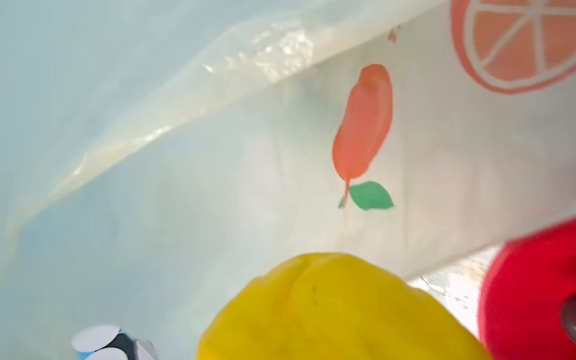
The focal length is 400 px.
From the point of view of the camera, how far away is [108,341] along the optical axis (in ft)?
2.313

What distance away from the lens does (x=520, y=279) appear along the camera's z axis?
0.143m

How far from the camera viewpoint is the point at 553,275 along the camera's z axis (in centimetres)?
13.8

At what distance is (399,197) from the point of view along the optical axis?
0.584ft

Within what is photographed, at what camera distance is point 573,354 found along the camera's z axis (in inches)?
5.74

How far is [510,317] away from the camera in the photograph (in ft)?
0.487

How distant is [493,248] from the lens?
15.1cm

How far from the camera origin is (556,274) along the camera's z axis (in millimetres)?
138

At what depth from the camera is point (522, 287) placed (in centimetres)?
14.4
